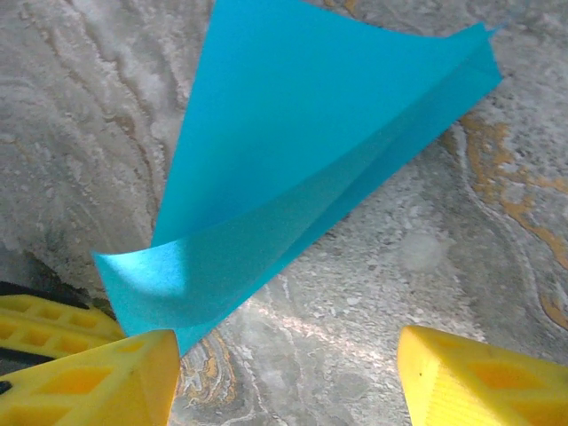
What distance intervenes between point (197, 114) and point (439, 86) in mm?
75

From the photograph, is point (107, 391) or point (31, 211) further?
point (31, 211)

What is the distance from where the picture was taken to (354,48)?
0.10 metres

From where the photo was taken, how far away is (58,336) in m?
0.13

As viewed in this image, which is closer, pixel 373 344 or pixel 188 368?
pixel 373 344

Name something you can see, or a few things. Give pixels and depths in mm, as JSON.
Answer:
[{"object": "paper", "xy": [301, 150], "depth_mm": 105}]

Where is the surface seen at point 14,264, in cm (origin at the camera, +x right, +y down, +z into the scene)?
(-13.5, 2.6, 17.2)

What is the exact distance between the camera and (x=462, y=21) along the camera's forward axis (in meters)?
0.09

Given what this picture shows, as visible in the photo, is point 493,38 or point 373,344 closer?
point 493,38

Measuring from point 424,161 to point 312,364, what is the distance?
0.260ft

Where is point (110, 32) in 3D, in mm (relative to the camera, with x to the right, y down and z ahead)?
(-63, -65, 124)

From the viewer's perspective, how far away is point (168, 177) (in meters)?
0.13

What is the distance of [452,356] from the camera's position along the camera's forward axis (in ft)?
0.24

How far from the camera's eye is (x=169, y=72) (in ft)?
0.39

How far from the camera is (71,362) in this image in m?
0.07

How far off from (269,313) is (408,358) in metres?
0.05

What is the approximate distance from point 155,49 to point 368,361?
0.13 meters

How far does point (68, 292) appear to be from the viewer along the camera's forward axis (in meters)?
0.16
